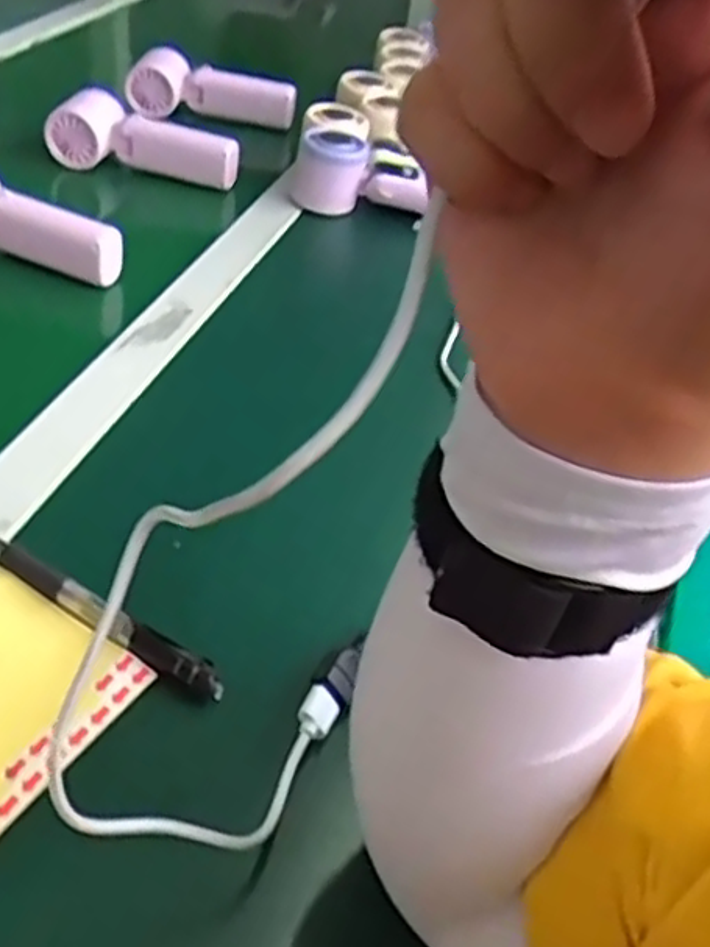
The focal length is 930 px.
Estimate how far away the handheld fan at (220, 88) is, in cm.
95.7
